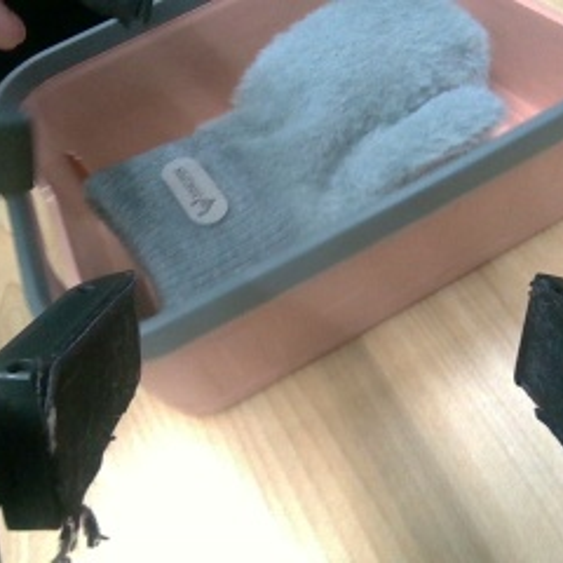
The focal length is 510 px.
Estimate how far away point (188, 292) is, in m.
0.185
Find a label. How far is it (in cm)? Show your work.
Pixel: (193, 188)
Edges: (178, 203), (213, 178)
Size in pixels = √((213 - 178)² + (203 - 178)²) = 43 px
True size ≈ 1.7 cm
Distance from the camera = focal length · true size / size in pixels = 510 · 1.7 / 43 = 20.2 cm
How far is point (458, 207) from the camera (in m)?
0.183
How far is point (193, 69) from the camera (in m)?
0.287
